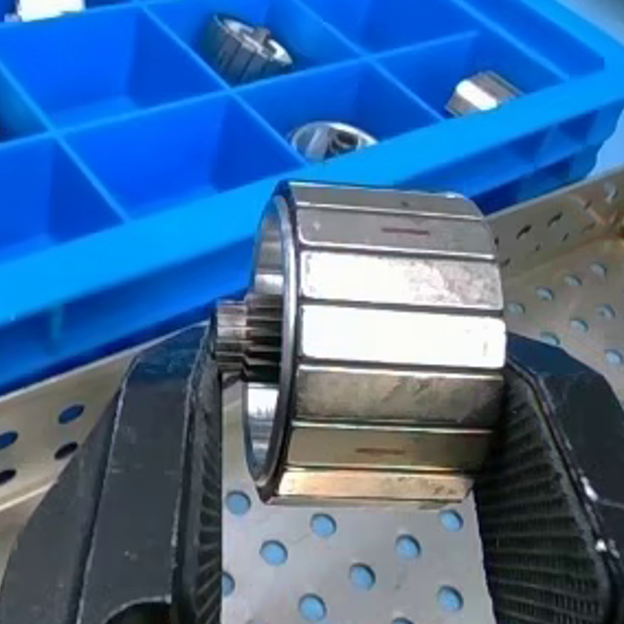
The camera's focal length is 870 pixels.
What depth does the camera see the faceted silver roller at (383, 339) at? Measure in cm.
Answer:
About 8.6 cm.
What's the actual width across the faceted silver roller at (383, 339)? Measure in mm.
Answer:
About 31 mm.
